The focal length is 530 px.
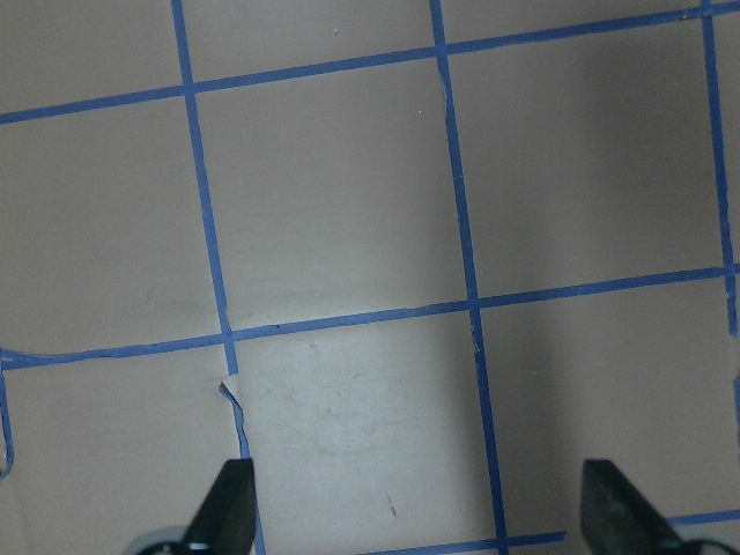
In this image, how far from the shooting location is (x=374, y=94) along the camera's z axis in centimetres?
50.2

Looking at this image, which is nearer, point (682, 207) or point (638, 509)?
point (638, 509)

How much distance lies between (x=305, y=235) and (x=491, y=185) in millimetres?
183

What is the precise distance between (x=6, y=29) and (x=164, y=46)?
0.513ft

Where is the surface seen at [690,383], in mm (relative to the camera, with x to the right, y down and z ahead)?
(304, 103, 513)

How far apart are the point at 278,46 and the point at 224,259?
0.682 feet

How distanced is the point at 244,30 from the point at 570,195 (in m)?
0.344

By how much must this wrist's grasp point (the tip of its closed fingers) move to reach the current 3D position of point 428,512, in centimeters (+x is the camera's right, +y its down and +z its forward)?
(4.1, 17.7, 37.2)

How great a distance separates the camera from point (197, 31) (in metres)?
0.504

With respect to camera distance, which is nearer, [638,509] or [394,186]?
[638,509]

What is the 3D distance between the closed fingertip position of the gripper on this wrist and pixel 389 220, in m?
0.368

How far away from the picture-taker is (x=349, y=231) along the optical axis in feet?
1.684

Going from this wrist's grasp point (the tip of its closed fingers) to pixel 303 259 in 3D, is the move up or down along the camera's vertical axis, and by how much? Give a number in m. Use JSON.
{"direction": "up", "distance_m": 0.075}

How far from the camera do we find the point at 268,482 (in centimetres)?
53.6

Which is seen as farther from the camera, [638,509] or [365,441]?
[365,441]

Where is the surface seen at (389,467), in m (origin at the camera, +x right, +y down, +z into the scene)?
(0.014, 0.190, 0.530)

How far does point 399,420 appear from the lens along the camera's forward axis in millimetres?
526

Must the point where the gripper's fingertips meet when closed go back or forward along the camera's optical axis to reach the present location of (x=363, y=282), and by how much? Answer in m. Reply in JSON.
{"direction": "forward", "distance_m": 0.356}

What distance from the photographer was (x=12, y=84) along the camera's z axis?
0.514m

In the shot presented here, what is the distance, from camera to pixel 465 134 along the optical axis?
0.502 m

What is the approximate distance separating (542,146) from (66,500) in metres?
0.591

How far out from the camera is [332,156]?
1.667ft

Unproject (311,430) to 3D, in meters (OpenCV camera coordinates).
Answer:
(-0.063, 0.153, 0.530)

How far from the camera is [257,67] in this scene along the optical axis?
0.505 metres

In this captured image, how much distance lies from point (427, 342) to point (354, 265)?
10.3 cm
